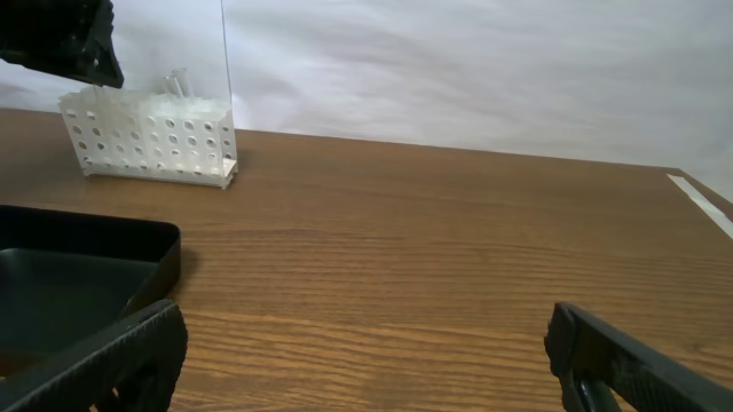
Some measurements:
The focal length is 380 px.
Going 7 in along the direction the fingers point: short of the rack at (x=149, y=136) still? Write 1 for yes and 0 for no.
1

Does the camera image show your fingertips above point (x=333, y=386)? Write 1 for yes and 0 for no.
1

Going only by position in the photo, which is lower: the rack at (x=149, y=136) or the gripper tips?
the gripper tips

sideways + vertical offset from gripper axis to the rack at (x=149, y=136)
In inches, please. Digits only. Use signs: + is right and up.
[-10.1, -2.2]

